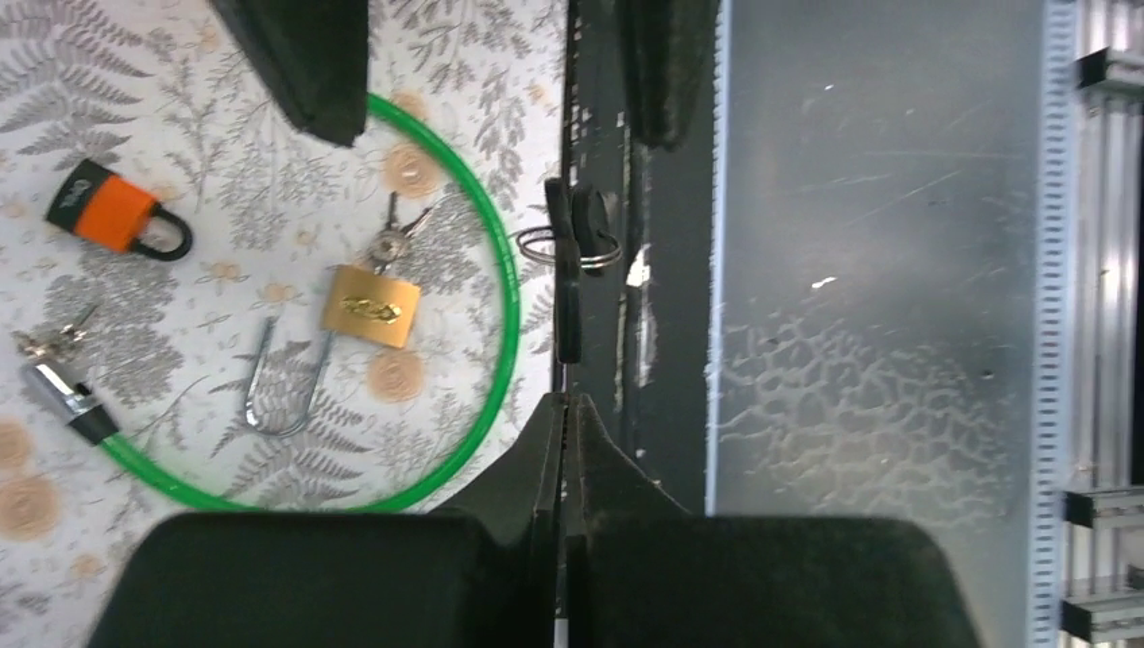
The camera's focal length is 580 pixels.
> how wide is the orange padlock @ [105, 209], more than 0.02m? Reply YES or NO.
YES
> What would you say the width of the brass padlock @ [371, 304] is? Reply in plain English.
The width of the brass padlock @ [371, 304] is 0.057m.
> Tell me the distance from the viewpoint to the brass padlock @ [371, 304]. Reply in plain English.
The z-distance from the camera to the brass padlock @ [371, 304] is 0.395m.
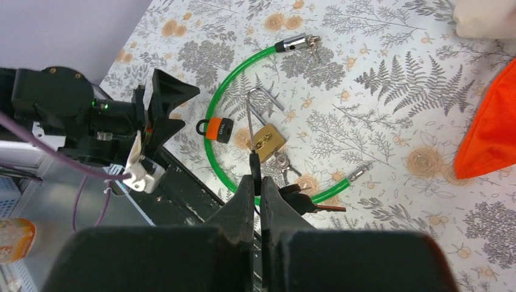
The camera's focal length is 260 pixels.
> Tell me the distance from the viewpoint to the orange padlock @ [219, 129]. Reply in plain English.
The z-distance from the camera to the orange padlock @ [219, 129] is 0.484m.
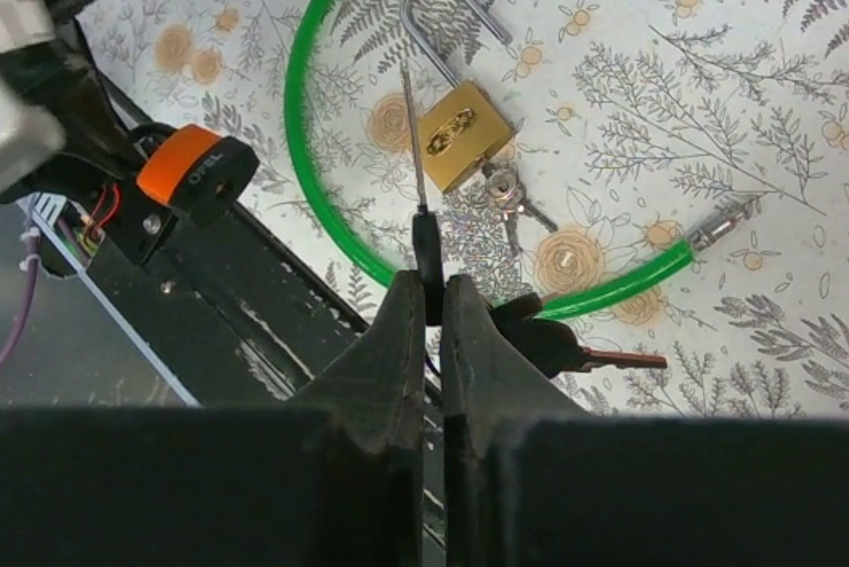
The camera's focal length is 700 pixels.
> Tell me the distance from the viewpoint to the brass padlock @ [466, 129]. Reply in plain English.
The z-distance from the camera to the brass padlock @ [466, 129] is 0.419m.
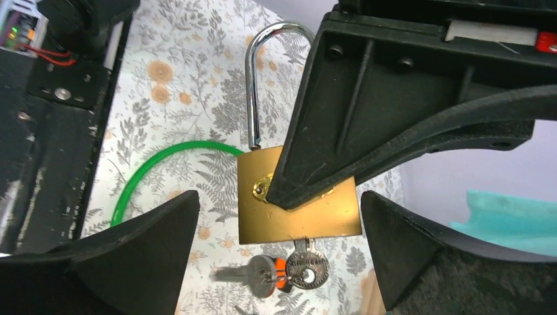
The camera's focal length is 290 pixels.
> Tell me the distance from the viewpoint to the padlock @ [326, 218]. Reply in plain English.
The z-distance from the camera to the padlock @ [326, 218] is 0.127m.
